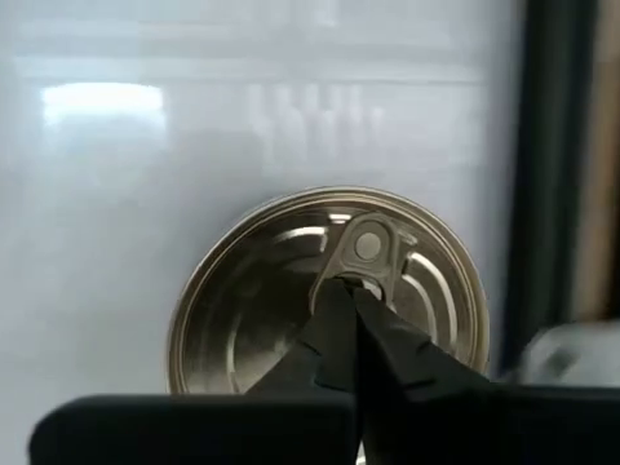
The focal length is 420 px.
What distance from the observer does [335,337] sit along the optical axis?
0.076m

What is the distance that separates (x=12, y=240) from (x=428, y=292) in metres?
0.125

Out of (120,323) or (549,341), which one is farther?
(549,341)

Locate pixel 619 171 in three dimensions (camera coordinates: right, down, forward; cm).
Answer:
(11.4, -2.3, 15.3)

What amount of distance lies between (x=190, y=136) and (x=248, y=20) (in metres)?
0.039

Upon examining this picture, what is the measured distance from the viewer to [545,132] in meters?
0.145

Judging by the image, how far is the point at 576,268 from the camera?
0.504 ft

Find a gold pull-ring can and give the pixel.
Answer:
(239,310)

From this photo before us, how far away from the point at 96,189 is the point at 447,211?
0.117 meters

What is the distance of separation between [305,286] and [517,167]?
3.60 inches

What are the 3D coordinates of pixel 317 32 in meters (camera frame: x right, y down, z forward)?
(0.002, -0.062, 0.130)

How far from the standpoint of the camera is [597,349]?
15.6 centimetres

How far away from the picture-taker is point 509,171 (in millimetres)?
153

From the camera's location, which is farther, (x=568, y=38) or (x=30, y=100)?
(x=568, y=38)

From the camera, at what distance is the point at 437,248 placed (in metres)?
0.127

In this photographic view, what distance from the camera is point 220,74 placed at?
12.7cm

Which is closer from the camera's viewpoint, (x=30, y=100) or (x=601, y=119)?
(x=30, y=100)

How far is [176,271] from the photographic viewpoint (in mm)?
134
